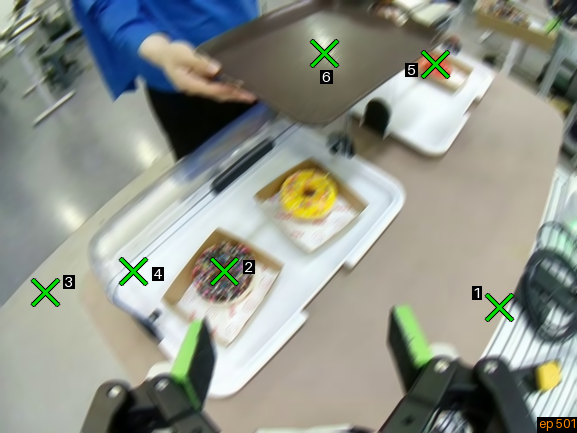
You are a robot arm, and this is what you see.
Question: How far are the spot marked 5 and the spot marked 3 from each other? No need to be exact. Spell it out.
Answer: two hundred two centimetres

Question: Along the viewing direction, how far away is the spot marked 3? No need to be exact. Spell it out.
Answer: one hundred forty-two centimetres

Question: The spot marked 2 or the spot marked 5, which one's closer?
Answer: the spot marked 2

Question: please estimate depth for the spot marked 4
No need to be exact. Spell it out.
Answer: fifty-one centimetres

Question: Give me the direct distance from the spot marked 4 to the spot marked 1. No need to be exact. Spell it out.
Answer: sixty-two centimetres

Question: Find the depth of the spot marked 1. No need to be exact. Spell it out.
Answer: forty-five centimetres

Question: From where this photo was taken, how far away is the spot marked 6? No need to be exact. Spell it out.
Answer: forty-six centimetres

